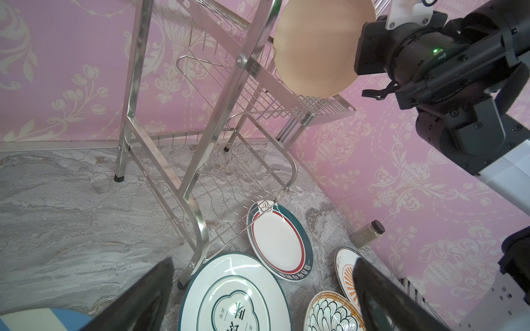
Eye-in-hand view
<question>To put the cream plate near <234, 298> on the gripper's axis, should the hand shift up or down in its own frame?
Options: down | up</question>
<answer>down</answer>
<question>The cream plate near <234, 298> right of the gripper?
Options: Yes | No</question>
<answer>No</answer>
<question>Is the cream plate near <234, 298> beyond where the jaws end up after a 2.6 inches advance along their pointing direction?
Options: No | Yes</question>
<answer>Yes</answer>
